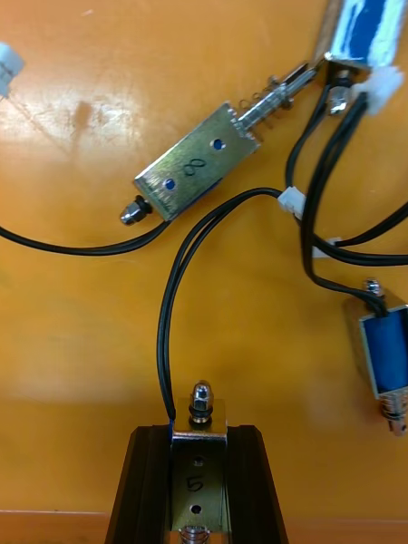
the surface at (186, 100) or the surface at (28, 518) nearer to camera The surface at (186, 100).
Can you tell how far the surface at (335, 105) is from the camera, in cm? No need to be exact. ~9 cm.
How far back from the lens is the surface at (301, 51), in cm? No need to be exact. ~9 cm.
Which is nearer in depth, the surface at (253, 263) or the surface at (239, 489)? The surface at (239, 489).
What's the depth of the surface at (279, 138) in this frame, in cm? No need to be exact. ~10 cm.
